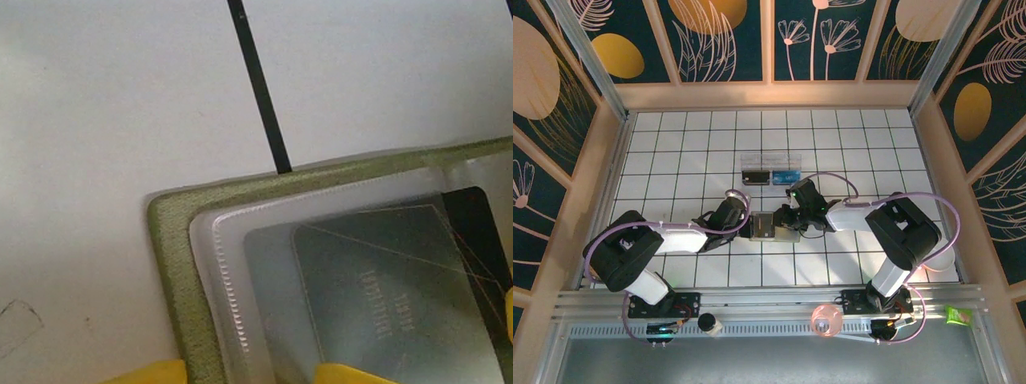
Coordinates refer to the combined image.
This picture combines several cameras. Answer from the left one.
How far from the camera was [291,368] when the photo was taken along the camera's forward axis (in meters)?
0.094

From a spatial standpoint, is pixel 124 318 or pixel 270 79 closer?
pixel 124 318

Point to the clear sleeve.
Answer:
(226,307)

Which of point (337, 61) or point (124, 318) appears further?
point (337, 61)

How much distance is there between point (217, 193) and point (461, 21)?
0.324 ft

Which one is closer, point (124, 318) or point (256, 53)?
point (124, 318)

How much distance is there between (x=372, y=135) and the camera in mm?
127

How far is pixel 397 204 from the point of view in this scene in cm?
11.3

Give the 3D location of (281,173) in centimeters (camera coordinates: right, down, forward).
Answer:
(0.6, -0.4, 11.3)

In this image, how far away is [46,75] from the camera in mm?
96

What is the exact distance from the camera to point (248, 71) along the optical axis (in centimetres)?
11.5

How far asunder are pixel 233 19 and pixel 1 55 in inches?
2.05

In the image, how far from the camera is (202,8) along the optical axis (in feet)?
0.374

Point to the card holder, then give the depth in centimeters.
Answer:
(275, 283), 9.7 centimeters

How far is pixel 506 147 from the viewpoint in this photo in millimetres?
141

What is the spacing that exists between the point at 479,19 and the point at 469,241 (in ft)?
0.254

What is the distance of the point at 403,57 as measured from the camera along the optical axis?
5.39 inches

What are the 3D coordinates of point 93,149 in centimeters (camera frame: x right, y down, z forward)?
(-3.3, -0.8, 9.7)

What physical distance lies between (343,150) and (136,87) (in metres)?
0.052
